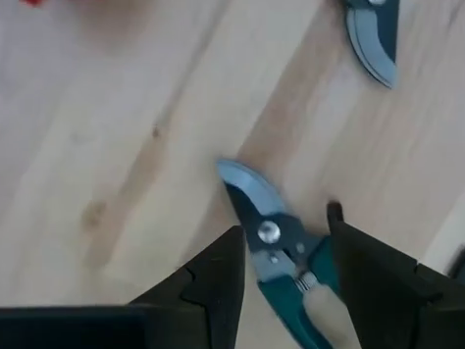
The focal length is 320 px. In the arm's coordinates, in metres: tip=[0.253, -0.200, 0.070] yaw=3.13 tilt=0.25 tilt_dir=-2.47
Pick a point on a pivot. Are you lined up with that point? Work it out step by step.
Pivot: pixel (269, 233)
Going straight down, the gripper lands at: (250, 190)
Error right in the picture ≈ 0.010 m
Error up in the picture ≈ -0.026 m
Picture right, in the arm's axes = (cos(yaw), sin(yaw)) = (cos(3.13), sin(3.13)) = (-1.000, 0.012)
Picture up, in the arm's axes = (-sin(yaw), cos(yaw)) = (-0.012, -1.000)
Move = error right × picture right + error up × picture up = 0.010 × (-1.000, 0.012) + (-0.026) × (-0.012, -1.000) = (-0.010, 0.026) m
New position = tip + move = (0.253, -0.200) + (-0.010, 0.026) = (0.243, -0.174) m
Distance to move = √((-0.010)² + 0.026²) = 0.028 m
Lined up (within 0.02 m)? 0.028 ≥ 0.02, so no
